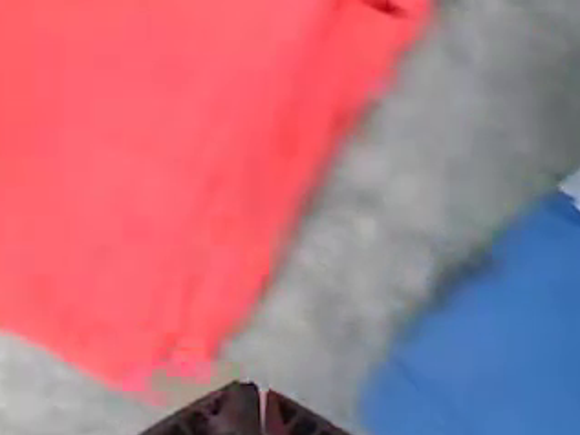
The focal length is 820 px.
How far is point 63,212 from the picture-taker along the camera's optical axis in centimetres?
20.6

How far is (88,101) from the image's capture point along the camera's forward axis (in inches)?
7.91

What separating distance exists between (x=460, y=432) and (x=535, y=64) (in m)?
0.096

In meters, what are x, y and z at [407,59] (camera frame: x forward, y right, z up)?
(0.213, 0.030, 0.040)

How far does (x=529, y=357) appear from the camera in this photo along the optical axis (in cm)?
18.8

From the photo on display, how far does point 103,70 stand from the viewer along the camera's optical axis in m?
0.199

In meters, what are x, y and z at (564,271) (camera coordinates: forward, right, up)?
(0.190, 0.064, -0.013)

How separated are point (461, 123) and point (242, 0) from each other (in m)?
0.066

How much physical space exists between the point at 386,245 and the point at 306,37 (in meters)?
0.062

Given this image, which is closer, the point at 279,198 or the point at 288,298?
the point at 279,198

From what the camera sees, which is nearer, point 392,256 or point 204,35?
point 204,35

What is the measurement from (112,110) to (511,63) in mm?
101

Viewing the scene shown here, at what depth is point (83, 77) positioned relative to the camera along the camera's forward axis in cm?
20.0

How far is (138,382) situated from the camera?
0.743ft

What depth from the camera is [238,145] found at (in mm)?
197

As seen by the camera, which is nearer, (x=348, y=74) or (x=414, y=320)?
(x=348, y=74)

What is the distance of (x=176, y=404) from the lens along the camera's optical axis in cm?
22.8

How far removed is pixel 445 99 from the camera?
0.215 metres

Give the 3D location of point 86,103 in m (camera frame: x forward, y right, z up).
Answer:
(0.201, -0.048, 0.027)

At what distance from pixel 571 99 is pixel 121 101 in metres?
0.114

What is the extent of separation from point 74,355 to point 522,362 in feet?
0.378
